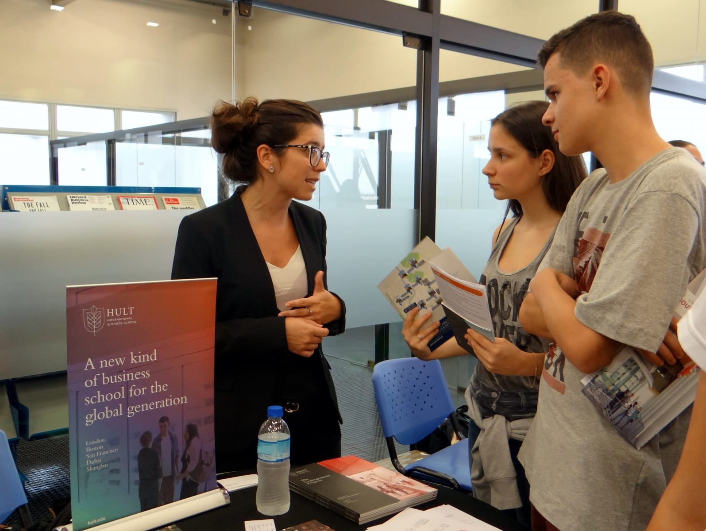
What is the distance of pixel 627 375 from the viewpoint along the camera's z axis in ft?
3.76

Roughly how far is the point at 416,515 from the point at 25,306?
1.82m

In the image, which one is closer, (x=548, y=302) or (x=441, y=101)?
(x=548, y=302)

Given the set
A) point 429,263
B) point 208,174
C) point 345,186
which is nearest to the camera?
point 429,263

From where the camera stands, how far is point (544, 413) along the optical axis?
52.5 inches

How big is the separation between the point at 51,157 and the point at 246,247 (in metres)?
1.08

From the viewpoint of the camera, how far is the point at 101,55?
2414mm

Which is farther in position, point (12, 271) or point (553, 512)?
point (12, 271)

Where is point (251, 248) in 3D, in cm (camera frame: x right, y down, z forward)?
(-31, -5, 181)

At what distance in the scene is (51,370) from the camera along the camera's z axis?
2406 millimetres

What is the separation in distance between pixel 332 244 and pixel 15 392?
162 centimetres

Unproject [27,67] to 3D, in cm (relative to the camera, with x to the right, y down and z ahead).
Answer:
(-126, -77, 226)

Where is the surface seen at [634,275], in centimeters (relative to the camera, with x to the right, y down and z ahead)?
(52, 2, 108)

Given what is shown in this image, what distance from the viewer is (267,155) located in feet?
6.36

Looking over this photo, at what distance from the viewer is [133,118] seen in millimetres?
2512

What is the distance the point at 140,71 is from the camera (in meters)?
2.53

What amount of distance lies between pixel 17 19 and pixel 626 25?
7.02ft

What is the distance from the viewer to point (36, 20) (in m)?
2.27

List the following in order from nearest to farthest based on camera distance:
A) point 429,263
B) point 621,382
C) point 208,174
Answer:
point 621,382, point 429,263, point 208,174

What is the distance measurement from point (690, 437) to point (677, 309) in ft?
1.50

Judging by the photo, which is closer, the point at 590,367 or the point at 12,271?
the point at 590,367

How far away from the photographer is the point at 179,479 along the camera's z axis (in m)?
1.22

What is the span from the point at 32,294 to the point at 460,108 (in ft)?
8.52
